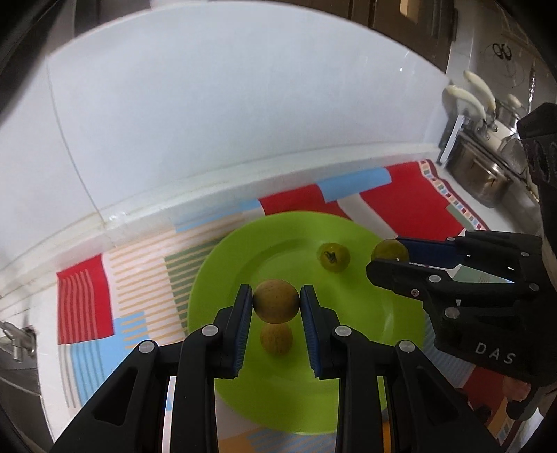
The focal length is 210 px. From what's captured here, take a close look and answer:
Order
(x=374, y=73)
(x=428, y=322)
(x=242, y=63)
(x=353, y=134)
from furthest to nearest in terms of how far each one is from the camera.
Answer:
1. (x=353, y=134)
2. (x=374, y=73)
3. (x=428, y=322)
4. (x=242, y=63)

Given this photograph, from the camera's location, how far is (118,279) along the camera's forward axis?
0.606 feet

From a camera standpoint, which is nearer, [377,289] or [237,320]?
[237,320]

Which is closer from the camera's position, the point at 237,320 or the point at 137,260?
the point at 237,320

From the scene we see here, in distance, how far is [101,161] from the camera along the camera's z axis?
0.145 m

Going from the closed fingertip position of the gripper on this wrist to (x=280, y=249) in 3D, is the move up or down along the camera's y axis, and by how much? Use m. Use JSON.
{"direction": "up", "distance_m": 0.022}

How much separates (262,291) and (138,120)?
0.179 meters

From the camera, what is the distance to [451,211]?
0.306 m

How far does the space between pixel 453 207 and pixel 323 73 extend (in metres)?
0.349

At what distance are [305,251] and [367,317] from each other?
0.093 metres

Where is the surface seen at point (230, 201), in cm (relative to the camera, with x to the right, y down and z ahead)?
(-5.2, -4.0, 24.4)

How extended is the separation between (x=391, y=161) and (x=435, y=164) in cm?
23.7

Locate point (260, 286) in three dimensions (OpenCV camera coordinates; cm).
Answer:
(-0.9, 2.8, 11.6)

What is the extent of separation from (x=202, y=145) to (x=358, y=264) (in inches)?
7.96

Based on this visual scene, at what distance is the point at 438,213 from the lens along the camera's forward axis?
29.5 cm

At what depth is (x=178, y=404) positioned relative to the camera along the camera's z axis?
40 mm

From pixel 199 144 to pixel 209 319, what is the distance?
0.166 meters

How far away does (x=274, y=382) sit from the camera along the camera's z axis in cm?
13.6

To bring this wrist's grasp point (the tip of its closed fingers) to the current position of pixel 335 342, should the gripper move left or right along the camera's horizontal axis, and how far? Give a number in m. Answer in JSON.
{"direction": "right", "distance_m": 0.022}

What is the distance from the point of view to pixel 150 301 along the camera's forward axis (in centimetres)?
18.0

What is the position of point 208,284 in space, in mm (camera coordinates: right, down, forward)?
(-60, 42, 179)

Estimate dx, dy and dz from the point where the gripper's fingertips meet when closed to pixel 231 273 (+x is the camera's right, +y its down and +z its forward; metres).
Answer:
(-0.041, -0.001, 0.062)

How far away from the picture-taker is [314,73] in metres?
0.183

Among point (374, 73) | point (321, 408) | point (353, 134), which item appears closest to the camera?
point (321, 408)

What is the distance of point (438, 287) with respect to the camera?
0.076m

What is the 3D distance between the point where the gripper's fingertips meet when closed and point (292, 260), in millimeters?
87

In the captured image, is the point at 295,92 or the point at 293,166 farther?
the point at 293,166
